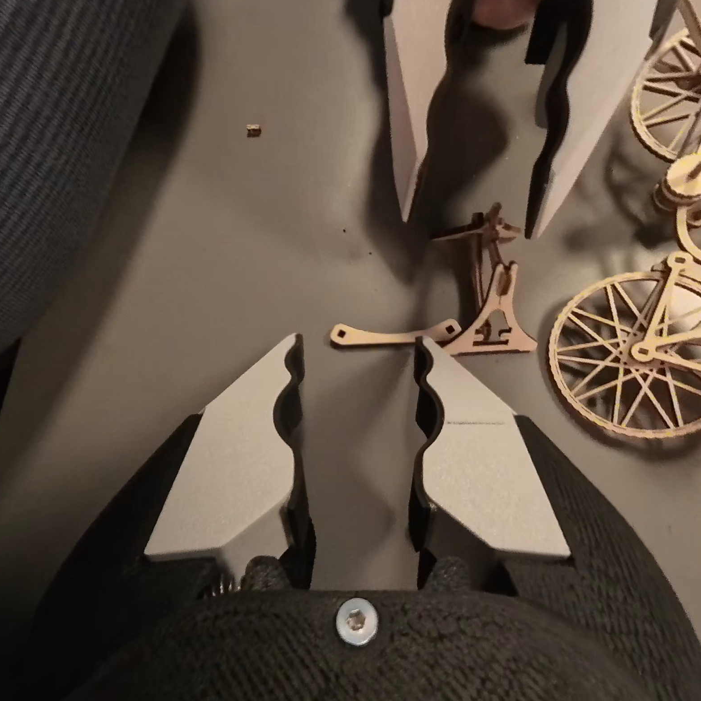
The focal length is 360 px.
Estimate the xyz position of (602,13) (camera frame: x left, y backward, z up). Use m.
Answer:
(-0.078, -0.115, 0.103)

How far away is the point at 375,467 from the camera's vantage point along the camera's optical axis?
5.79 inches

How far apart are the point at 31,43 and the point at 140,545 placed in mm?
164

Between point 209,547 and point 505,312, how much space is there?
0.125 m

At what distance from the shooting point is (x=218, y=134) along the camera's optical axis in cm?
19.7

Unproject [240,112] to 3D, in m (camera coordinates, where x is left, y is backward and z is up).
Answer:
(0.057, -0.200, 0.124)

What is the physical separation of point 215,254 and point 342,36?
0.463 feet

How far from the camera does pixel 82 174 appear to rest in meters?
0.159

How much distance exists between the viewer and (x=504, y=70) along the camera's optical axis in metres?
0.193

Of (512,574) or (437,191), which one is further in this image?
(437,191)

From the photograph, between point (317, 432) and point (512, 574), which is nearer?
point (512, 574)

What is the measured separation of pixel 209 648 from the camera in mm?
46

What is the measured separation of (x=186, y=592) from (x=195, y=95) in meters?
0.237

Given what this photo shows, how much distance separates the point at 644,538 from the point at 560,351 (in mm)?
78

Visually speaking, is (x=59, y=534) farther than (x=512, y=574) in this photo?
Yes

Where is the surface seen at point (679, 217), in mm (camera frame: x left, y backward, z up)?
(-131, -142, 52)

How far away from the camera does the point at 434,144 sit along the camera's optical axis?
0.185m

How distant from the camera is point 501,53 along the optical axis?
196 mm

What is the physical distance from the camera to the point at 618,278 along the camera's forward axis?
0.146 meters

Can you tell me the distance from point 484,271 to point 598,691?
0.148 m

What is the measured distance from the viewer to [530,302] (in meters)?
0.160
